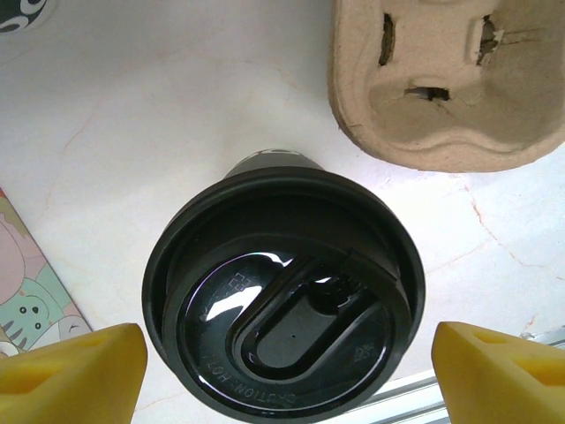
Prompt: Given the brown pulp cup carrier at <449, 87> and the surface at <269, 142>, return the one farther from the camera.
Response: It would be the surface at <269, 142>.

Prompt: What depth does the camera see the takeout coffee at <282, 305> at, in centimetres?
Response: Maybe 9.4 centimetres.

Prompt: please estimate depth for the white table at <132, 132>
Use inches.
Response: The camera is 7.6 inches from the white table at <132, 132>.

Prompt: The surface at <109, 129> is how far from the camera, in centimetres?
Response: Depth: 19.2 centimetres.

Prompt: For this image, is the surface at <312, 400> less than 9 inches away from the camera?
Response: Yes

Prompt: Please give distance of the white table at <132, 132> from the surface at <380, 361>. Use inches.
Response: 6.7 inches or so.

